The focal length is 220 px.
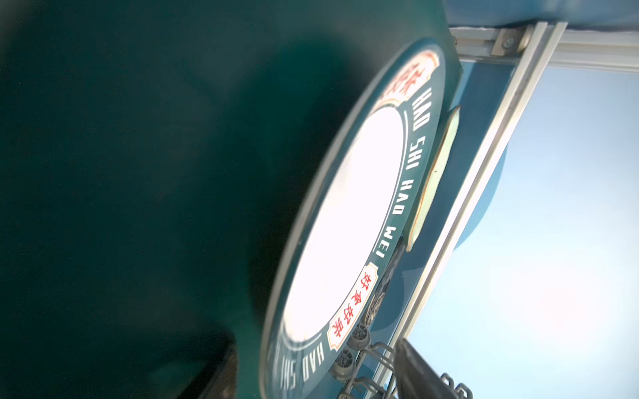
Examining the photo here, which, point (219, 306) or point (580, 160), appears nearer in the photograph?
point (219, 306)

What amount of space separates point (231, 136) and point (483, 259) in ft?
1.663

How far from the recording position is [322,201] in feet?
0.245

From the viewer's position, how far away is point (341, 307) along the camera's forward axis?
190 mm

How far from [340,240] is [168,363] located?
0.100 metres

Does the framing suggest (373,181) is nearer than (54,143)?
No

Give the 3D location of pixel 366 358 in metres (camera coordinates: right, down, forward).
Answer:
(0.017, 0.041, 0.072)

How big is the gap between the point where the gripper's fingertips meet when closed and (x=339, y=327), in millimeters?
105

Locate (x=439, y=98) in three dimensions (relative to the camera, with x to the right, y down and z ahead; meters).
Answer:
(0.081, -0.075, 0.146)

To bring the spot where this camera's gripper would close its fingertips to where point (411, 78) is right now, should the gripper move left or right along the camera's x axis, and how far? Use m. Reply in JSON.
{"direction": "right", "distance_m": 0.046}

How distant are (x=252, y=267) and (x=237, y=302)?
14 millimetres

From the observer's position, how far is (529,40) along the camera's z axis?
0.276 meters

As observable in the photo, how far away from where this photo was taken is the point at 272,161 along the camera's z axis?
7.7 centimetres

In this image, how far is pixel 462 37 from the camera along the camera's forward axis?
31.6cm

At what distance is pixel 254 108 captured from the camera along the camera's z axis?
2.53 inches

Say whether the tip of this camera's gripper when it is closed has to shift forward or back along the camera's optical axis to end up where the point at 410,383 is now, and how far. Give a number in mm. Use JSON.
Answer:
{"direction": "back", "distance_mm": 24}

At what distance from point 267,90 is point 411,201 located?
193mm

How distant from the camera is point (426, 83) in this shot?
0.394 feet

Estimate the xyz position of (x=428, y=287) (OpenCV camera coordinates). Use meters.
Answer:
(0.228, 0.123, 0.450)

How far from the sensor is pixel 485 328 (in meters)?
0.460

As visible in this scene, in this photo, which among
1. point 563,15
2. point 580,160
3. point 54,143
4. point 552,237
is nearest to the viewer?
point 54,143

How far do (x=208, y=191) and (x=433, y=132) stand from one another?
183mm

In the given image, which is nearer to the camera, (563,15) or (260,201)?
(260,201)

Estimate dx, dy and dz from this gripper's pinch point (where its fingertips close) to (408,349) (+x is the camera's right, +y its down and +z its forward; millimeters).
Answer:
(33, -10, -17)

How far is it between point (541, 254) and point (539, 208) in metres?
0.075

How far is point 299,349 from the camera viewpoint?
13.6 centimetres

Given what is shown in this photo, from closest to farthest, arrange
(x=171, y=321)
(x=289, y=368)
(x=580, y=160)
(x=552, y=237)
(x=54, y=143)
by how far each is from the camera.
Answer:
(x=54, y=143), (x=171, y=321), (x=289, y=368), (x=580, y=160), (x=552, y=237)
